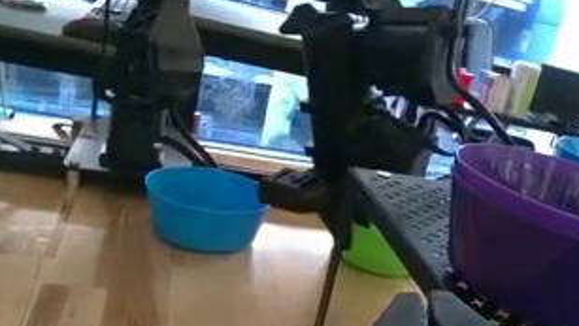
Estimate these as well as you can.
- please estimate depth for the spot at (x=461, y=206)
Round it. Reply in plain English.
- Around 26cm.
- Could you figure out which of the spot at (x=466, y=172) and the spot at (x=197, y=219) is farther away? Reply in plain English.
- the spot at (x=197, y=219)
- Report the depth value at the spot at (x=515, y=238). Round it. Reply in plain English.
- Maybe 23cm.
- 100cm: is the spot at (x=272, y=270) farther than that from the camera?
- No.
